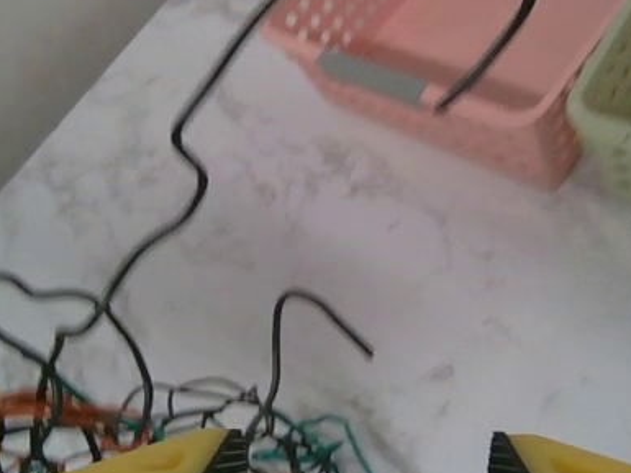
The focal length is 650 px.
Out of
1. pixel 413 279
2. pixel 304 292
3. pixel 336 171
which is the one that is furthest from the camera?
pixel 336 171

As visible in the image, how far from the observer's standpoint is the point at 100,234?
522mm

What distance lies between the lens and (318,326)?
38.9 cm

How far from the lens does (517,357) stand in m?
0.33

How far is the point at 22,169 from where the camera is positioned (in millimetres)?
620

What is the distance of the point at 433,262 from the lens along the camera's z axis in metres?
0.37

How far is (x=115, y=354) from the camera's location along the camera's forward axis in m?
0.45

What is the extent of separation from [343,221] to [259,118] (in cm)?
13.4

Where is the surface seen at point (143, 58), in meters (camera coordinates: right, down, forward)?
(-0.163, -0.171, 0.624)

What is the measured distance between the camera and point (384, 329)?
36.8 cm

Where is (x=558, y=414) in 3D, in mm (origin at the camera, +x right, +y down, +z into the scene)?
(116, 86, 304)

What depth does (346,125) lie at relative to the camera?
460 millimetres

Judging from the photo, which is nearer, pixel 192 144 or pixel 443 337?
pixel 443 337

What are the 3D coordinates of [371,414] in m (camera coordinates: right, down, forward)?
(0.030, 0.095, 0.347)

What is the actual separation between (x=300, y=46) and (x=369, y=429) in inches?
8.88

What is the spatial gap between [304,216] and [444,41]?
16.1 centimetres

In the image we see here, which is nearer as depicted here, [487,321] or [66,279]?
[487,321]

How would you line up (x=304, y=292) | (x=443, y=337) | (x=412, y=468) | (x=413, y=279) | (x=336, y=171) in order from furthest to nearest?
1. (x=336, y=171)
2. (x=304, y=292)
3. (x=413, y=279)
4. (x=443, y=337)
5. (x=412, y=468)

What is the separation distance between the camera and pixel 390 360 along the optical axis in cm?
35.7

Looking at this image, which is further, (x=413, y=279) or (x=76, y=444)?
(x=76, y=444)

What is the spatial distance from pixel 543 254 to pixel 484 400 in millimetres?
86

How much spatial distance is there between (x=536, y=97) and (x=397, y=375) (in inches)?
7.57

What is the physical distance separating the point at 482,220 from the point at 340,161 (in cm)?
11.6
